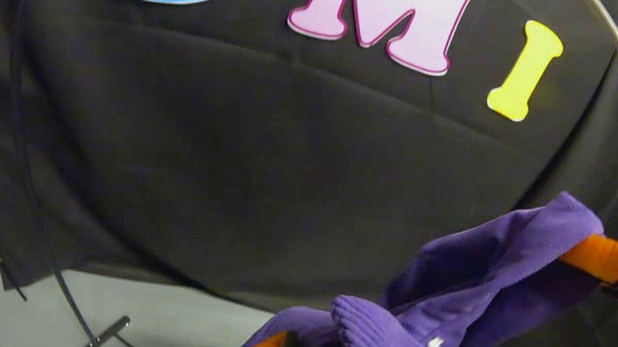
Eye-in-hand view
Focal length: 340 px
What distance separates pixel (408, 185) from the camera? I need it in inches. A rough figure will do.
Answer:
28
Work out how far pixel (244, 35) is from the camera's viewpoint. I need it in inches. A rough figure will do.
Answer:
22
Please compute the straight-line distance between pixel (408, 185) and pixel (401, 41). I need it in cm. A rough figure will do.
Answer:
35
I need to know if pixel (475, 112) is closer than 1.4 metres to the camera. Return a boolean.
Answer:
True
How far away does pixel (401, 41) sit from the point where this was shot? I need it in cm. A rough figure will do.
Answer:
58
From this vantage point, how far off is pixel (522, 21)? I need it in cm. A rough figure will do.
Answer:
51
